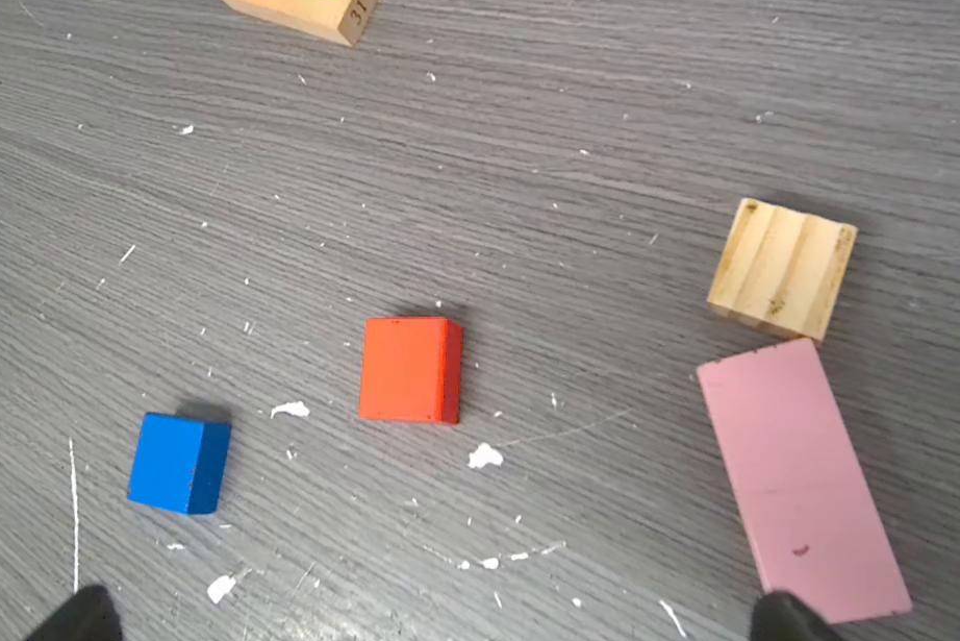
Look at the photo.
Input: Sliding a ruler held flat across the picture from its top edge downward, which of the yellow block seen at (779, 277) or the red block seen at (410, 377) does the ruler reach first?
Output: the yellow block
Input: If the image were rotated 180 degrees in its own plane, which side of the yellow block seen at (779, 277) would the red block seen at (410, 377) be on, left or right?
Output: right
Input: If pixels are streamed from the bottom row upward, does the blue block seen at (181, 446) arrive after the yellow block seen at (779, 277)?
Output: no
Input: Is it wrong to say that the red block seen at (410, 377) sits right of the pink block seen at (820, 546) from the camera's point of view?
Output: yes
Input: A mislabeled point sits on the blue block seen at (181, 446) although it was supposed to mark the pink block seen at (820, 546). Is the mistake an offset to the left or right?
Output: left
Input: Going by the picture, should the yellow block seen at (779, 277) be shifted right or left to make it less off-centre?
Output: left
